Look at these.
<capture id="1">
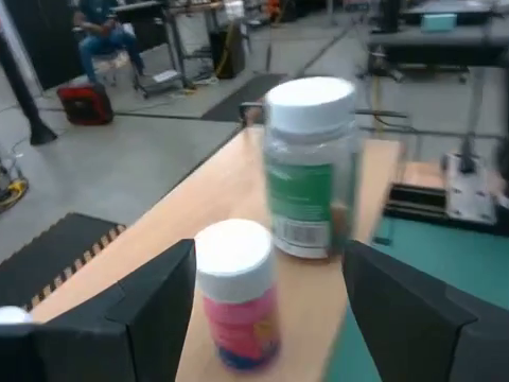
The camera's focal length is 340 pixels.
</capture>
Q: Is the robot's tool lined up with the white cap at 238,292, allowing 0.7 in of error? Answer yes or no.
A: no
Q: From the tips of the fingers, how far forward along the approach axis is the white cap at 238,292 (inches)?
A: 0.9 in
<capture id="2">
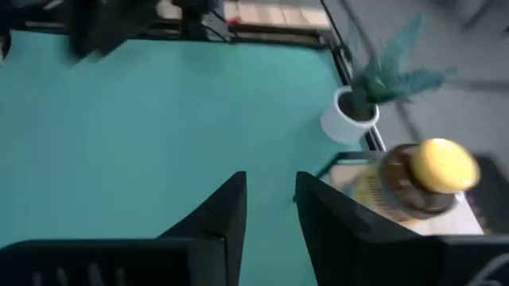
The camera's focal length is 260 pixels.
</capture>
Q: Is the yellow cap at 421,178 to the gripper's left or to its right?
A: right
